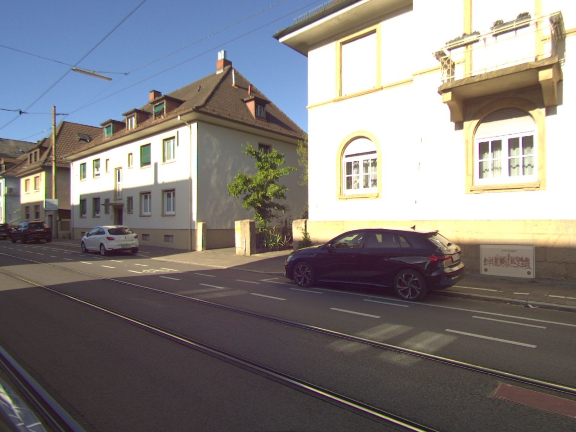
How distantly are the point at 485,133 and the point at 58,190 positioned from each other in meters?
39.3

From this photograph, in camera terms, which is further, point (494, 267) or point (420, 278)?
point (494, 267)

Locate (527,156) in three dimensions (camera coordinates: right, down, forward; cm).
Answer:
(598, -144, 892)

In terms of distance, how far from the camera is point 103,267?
13.5 meters

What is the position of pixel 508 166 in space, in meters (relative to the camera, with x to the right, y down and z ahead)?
(5.63, -1.23, 9.16)

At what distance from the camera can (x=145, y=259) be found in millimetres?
17197

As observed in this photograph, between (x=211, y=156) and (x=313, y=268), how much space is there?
40.7 ft

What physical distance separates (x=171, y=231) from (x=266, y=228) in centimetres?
604

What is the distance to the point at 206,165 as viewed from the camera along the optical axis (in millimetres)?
18996

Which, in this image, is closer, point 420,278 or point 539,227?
point 420,278

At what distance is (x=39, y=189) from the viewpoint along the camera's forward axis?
121ft

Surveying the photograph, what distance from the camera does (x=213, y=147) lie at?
19.4m

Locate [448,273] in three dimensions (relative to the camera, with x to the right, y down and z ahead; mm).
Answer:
(3024, 1054, 6790)

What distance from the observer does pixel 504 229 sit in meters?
9.02

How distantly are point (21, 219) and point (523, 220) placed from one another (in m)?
48.8

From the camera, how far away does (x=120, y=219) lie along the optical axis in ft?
81.9

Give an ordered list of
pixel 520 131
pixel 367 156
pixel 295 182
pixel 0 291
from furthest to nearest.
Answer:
pixel 295 182 > pixel 367 156 > pixel 520 131 > pixel 0 291

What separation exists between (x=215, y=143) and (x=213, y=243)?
5254 millimetres

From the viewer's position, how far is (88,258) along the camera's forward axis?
17.6m

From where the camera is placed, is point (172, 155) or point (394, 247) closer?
point (394, 247)

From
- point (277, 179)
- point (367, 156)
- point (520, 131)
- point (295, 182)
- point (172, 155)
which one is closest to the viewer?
point (520, 131)

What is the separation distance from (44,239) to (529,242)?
101 feet

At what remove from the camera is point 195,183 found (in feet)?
61.0
